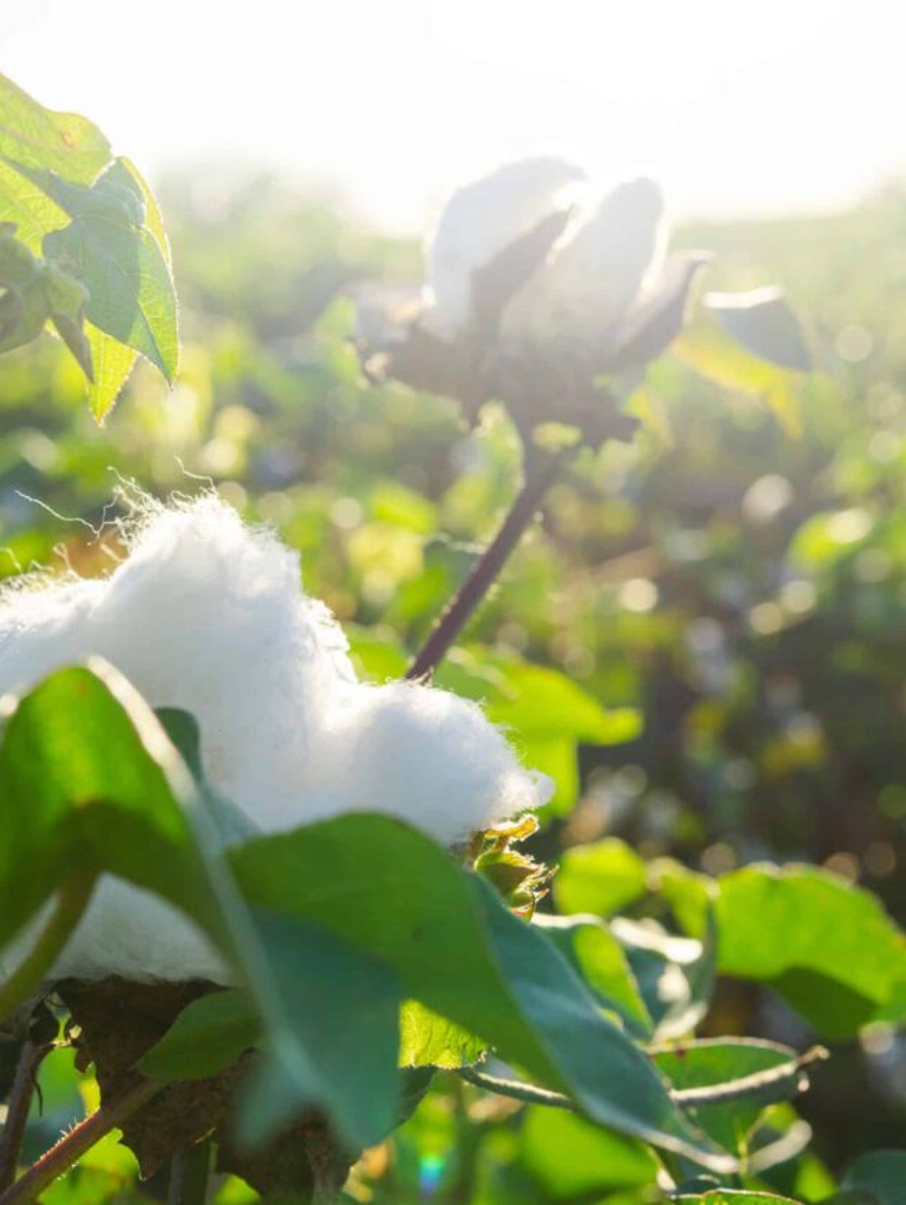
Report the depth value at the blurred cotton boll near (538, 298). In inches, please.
17.4 inches
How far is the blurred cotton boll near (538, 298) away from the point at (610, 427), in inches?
1.1 inches
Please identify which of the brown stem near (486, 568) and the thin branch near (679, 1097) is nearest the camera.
the thin branch
